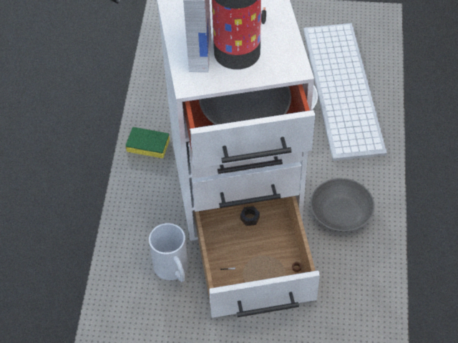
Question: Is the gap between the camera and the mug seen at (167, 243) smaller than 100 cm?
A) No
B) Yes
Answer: A

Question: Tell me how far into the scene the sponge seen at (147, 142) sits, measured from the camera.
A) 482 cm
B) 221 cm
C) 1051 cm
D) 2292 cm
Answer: B

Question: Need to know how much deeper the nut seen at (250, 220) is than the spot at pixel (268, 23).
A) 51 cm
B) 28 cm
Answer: B

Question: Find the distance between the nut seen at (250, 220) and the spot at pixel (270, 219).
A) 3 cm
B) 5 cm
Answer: B

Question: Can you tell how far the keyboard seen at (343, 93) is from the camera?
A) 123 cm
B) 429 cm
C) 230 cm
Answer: C

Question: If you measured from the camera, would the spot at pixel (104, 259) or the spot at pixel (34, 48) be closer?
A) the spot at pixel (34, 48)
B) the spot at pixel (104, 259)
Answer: B

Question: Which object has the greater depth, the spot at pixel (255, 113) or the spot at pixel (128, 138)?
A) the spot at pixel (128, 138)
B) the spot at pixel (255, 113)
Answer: A

